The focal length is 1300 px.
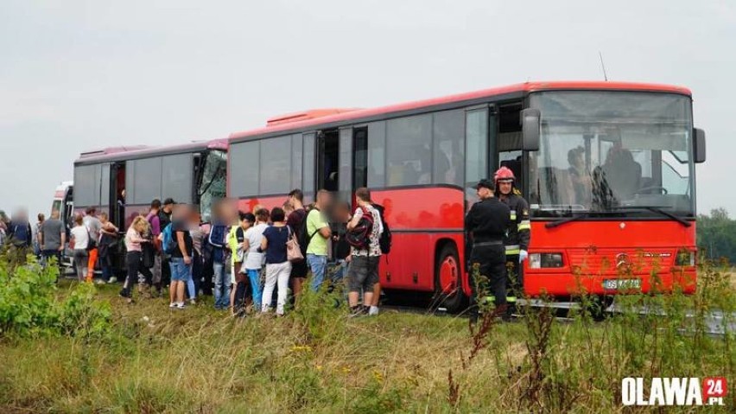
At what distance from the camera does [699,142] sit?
19.2m

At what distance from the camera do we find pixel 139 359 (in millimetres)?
11305

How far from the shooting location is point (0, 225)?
37.8 m

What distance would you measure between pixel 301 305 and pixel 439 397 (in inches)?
147

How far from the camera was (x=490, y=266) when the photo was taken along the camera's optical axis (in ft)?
51.5

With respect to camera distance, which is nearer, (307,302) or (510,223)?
(307,302)

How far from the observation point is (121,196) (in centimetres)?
3734

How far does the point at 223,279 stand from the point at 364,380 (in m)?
11.8

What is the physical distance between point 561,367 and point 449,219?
1137 centimetres

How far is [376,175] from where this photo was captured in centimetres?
2275

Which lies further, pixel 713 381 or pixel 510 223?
pixel 510 223

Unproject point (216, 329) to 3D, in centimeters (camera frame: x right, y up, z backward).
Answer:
(-152, -123, -1298)

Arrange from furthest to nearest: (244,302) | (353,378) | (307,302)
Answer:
(244,302)
(307,302)
(353,378)

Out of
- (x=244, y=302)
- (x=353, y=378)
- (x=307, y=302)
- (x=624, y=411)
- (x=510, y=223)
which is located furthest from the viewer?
(x=244, y=302)

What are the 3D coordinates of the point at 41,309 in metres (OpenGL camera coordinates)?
(-3.60, -1.13, -14.28)

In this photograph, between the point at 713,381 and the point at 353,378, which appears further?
the point at 353,378

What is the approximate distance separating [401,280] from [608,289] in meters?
5.19

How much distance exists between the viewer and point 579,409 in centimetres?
855

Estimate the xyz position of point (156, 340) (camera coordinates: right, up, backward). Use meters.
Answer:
(-2.14, -1.35, -13.12)

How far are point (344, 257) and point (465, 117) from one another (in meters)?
3.23

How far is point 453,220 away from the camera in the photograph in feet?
66.8

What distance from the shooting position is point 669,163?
18.8 m

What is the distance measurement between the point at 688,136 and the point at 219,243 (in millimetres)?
8048
